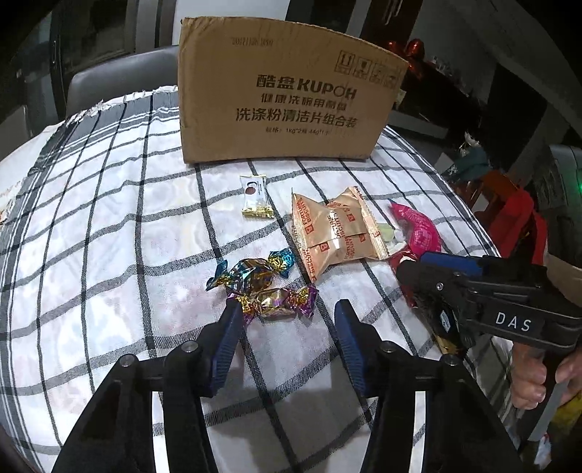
Looking at this photo, what's the depth of the cardboard box near (284, 102)? Use a full sentence. -> The depth of the cardboard box near (284, 102) is 177 millimetres.
Guess how far the spot at pixel (190, 356) is from the lens. Use a full sentence. -> The distance from the camera to the spot at pixel (190, 356) is 68 millimetres.
Along the viewing direction, how far away is the purple-wrapped candy near (280, 300)? Use a full sentence. -> The scene depth at the purple-wrapped candy near (280, 300) is 133 millimetres.
Find the distance between the small white sachet near (256, 195) and the camera. Use a full sentence. -> The image puts the small white sachet near (256, 195) at a depth of 188 millimetres.
Find the distance between the checked tablecloth near (109, 204) and the camera. Use a full sentence. -> The range from the camera to the checked tablecloth near (109, 204) is 162 millimetres.
I'm wondering how far the blue-gold candy near (251, 275) is from the checked tablecloth near (109, 204). Use a full sentence. -> Measured point to point, the checked tablecloth near (109, 204) and the blue-gold candy near (251, 275) are 162 millimetres apart.
Depth check: which is nearer the camera, the spot at pixel (419, 140) or the blue-gold candy near (251, 275)? Use a full sentence. -> Comparing how far the spot at pixel (419, 140) and the blue-gold candy near (251, 275) are from the camera, the nearer is the blue-gold candy near (251, 275).
closer one? the spot at pixel (154, 80) / the spot at pixel (389, 124)
Use a full sentence. -> When the spot at pixel (154, 80) and the spot at pixel (389, 124) are compared by distance to the camera, the closer is the spot at pixel (154, 80).
